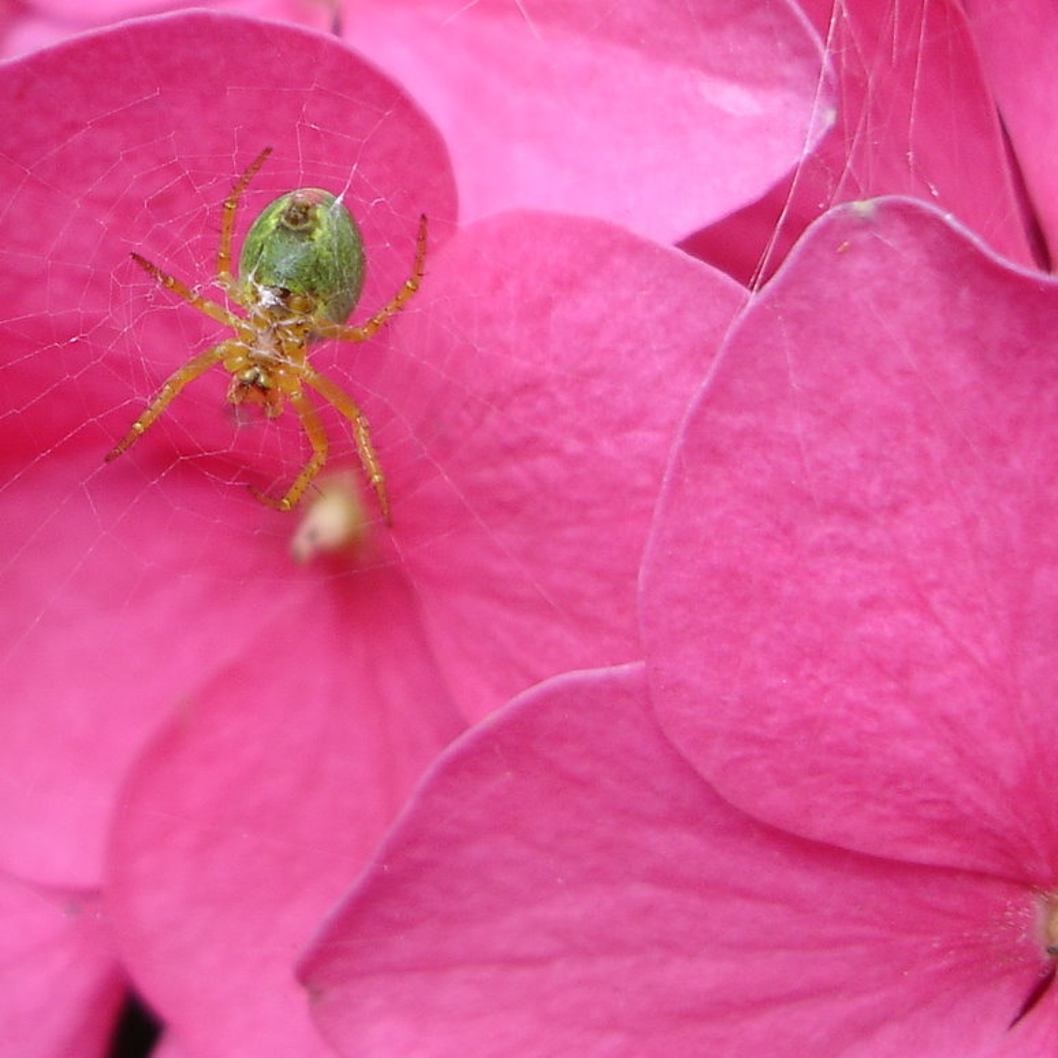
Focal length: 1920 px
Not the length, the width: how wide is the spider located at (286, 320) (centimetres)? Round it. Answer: around 1 centimetre
